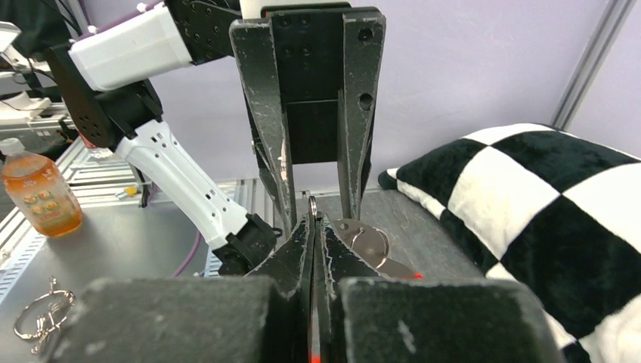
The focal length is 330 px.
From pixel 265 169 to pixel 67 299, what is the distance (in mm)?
566

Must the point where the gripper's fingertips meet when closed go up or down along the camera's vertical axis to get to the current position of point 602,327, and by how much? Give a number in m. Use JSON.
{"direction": "down", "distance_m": 0.166}

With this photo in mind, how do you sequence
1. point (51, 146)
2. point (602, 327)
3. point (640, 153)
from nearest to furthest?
point (602, 327), point (640, 153), point (51, 146)

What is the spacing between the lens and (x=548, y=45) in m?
0.695

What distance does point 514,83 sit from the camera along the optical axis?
74.1 cm

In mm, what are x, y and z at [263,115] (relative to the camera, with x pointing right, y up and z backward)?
(-29, 35, -172)

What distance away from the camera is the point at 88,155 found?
90.6 cm

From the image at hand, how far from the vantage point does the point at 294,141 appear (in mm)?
214

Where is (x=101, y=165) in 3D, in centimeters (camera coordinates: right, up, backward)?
(-58.4, 4.7, -87.1)

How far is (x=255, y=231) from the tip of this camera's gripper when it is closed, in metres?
0.357

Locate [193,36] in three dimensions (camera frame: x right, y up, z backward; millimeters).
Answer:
(-109, 126, -281)

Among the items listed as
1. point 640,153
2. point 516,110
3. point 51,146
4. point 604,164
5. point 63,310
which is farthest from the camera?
point 51,146

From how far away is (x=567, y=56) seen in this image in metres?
0.714

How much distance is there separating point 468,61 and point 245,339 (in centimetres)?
79.2

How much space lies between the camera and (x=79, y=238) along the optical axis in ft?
2.184

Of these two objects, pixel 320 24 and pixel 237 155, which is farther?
pixel 237 155

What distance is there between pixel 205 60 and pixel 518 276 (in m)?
0.539

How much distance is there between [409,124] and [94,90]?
0.623 metres

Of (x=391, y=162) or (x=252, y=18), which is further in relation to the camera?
(x=391, y=162)

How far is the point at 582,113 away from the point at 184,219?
3.089 feet

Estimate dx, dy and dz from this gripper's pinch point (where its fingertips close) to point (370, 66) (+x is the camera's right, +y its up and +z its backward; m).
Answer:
(0.028, 0.077, -0.019)

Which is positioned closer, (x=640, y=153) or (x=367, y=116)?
(x=367, y=116)

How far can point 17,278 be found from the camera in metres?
0.589

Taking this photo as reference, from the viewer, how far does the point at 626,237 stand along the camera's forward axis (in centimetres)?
42.3

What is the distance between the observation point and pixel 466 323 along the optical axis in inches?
1.21

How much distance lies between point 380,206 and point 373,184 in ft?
0.321

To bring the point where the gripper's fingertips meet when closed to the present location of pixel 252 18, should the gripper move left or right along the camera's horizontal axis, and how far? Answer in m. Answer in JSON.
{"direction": "left", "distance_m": 0.034}
